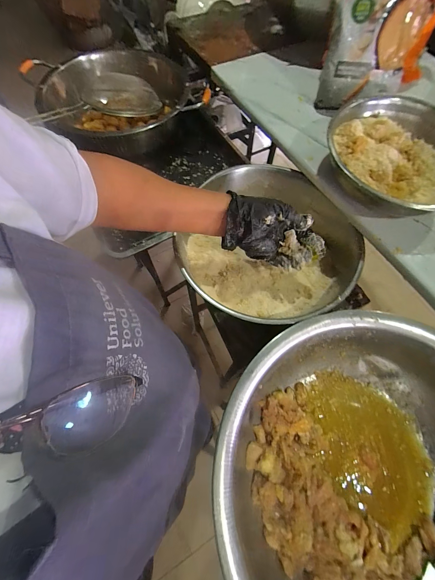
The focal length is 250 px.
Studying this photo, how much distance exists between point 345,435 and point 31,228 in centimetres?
49.0

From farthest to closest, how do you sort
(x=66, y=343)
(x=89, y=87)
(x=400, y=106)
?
(x=89, y=87)
(x=400, y=106)
(x=66, y=343)

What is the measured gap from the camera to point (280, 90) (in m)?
0.553

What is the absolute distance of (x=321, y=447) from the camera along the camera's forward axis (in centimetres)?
39.6

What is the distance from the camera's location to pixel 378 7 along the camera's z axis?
0.409m

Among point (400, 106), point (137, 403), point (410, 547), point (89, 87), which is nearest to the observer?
point (137, 403)

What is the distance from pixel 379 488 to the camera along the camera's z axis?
0.371 metres

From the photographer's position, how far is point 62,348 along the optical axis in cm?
14.5

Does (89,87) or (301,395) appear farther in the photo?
(89,87)

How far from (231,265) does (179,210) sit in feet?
0.501

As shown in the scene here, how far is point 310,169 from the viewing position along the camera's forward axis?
1.481 ft

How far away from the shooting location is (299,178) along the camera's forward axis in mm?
492

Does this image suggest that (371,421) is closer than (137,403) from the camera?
No

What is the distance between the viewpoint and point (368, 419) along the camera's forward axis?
0.415 metres

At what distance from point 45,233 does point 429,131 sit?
1.944ft

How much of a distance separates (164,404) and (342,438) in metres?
0.353

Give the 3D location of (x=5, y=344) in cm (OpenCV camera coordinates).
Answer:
(-10.9, 2.8, 12.9)

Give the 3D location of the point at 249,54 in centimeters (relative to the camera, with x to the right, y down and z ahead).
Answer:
(7.8, -57.6, 60.9)

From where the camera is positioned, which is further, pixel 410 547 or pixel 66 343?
pixel 410 547

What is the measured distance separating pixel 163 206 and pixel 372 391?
1.477 ft

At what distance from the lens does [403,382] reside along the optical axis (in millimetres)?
421

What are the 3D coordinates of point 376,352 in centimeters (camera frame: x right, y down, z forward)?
(26.1, 10.2, 41.2)

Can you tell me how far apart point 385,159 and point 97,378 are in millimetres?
482
